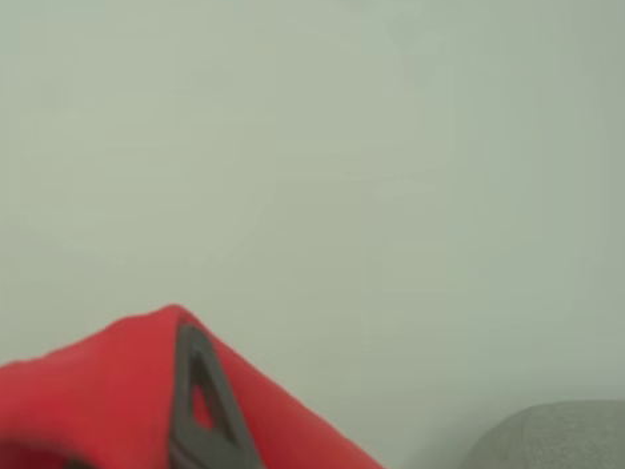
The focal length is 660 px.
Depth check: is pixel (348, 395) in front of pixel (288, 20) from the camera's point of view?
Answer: No
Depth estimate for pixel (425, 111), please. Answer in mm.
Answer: 514
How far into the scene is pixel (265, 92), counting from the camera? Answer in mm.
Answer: 525
